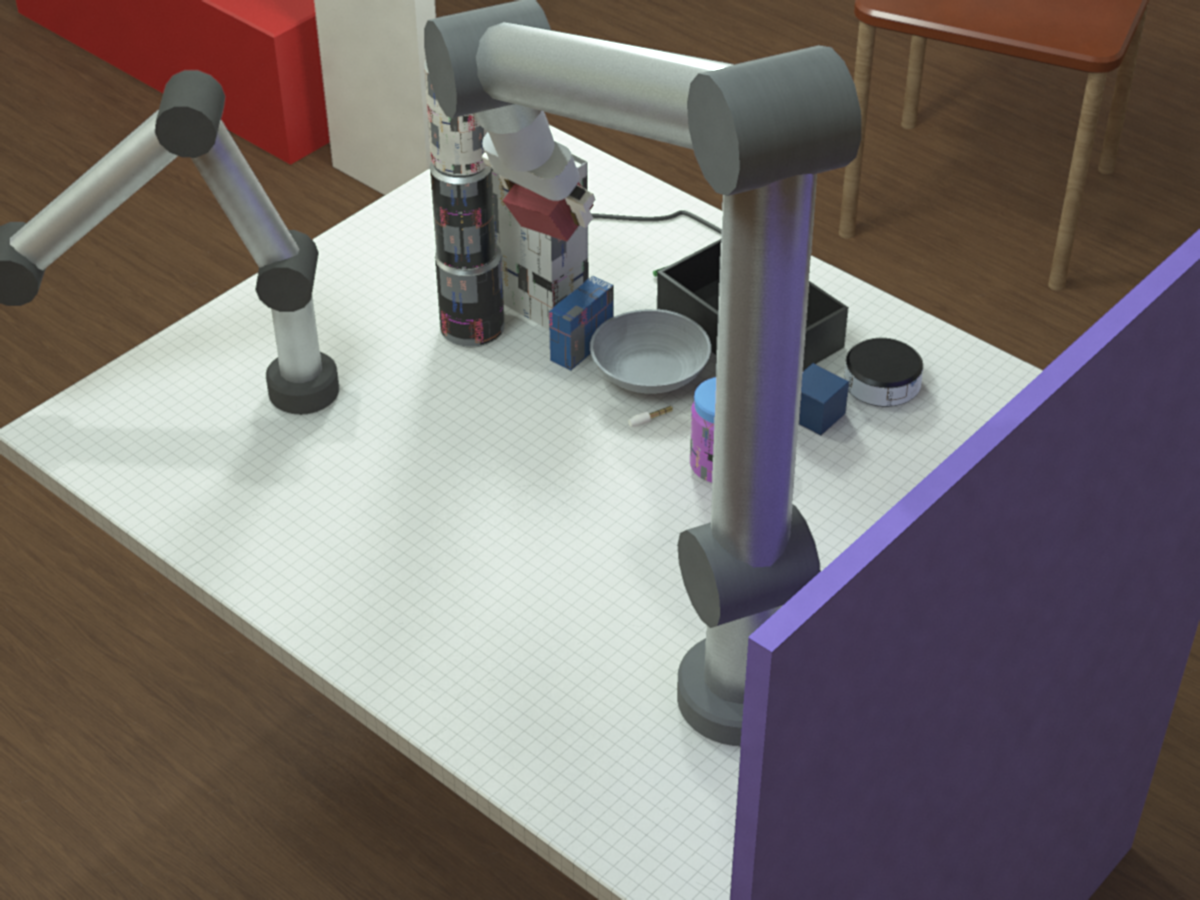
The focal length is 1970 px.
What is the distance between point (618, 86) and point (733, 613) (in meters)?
0.461

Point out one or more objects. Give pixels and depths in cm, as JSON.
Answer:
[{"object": "block", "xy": [822, 399], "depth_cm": 209.3}, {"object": "can", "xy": [883, 372], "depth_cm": 214.4}]

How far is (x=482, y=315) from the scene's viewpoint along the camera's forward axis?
219.9 cm

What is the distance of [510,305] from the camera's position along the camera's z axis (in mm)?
2280

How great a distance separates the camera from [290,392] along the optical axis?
6.973 ft

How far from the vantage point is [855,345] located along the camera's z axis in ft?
7.150

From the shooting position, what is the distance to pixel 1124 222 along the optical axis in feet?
11.634

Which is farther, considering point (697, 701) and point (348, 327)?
point (348, 327)

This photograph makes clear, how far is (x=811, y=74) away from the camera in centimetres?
139.5

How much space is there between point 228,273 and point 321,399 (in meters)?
1.372

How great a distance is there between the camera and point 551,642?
1.904 m

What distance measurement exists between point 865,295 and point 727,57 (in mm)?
1769

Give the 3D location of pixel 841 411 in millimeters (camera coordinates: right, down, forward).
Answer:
(261, -42, 2134)

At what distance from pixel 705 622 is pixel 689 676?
11.6 centimetres

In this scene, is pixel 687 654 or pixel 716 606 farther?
pixel 687 654

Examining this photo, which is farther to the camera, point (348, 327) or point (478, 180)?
point (348, 327)

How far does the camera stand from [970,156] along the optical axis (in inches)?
145.70

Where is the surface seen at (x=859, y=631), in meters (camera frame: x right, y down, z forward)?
(0.189, 0.132, 1.435)
